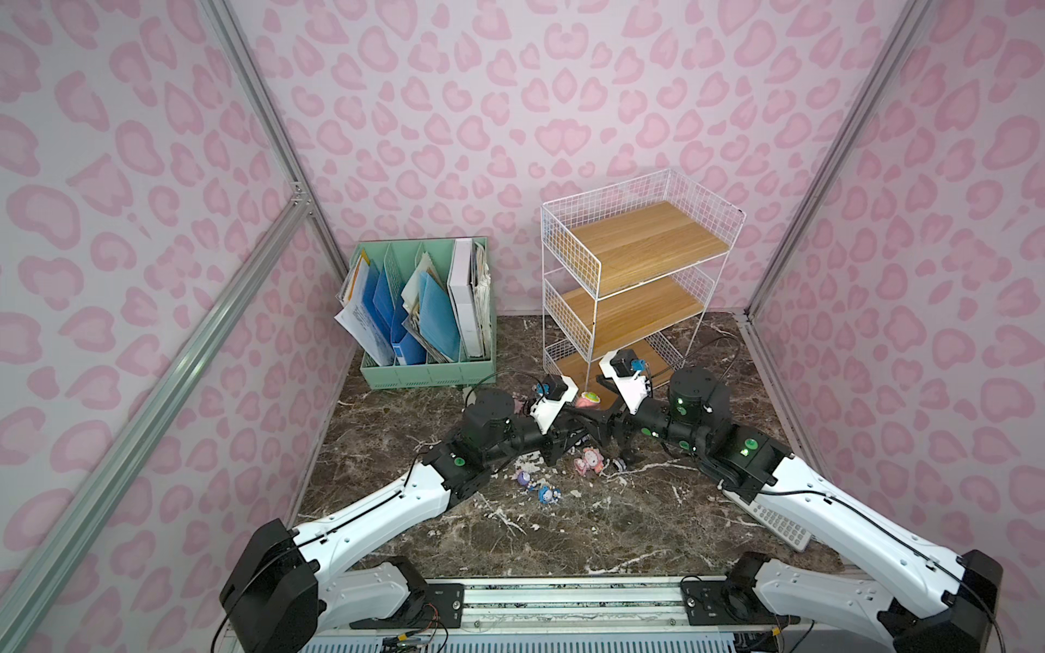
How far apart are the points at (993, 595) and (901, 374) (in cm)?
50.7
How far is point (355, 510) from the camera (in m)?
0.48
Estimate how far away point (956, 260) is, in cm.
67.9
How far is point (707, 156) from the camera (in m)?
0.93
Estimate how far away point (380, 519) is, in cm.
48.1
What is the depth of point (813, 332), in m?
1.02
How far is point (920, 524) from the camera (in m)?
0.75
